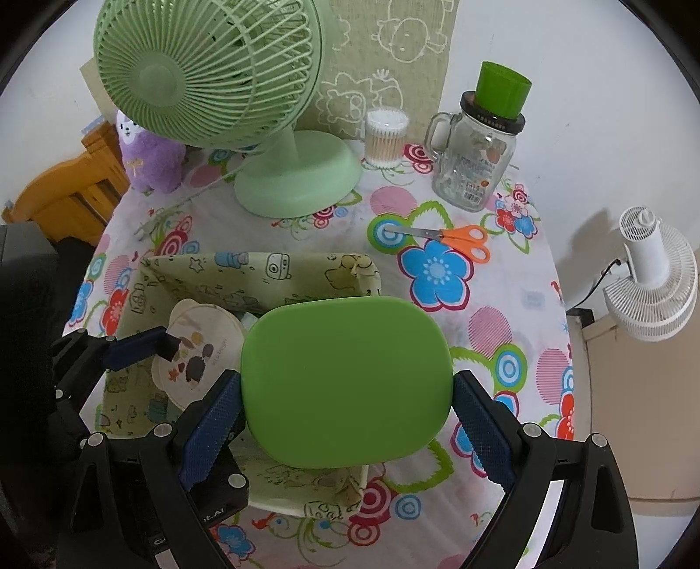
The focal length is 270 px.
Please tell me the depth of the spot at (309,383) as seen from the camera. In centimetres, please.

10.4 cm

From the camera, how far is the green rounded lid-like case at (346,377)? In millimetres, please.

105 mm

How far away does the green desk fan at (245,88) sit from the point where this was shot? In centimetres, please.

12.1 cm

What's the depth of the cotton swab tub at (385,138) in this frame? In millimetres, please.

290 mm

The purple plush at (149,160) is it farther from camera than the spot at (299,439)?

Yes

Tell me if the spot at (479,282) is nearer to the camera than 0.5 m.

Yes

